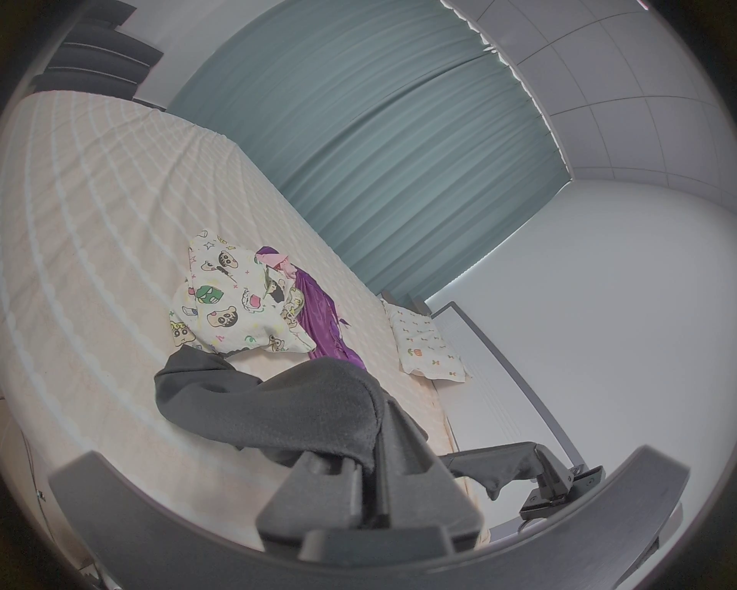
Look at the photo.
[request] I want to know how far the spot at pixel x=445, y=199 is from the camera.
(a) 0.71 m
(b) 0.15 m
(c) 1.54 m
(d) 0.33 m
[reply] (c)
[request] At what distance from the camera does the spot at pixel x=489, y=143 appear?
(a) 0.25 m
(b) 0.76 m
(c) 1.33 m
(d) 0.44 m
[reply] (c)
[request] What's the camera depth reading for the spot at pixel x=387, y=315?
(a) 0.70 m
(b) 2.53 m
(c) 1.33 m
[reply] (c)
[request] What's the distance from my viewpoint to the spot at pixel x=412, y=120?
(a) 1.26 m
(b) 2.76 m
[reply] (a)
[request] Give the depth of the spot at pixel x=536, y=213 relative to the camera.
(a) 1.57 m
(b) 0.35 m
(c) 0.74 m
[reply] (a)
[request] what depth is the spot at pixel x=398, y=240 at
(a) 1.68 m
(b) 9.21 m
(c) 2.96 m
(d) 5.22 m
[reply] (a)
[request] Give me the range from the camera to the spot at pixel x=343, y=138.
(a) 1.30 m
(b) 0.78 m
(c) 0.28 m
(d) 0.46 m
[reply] (a)
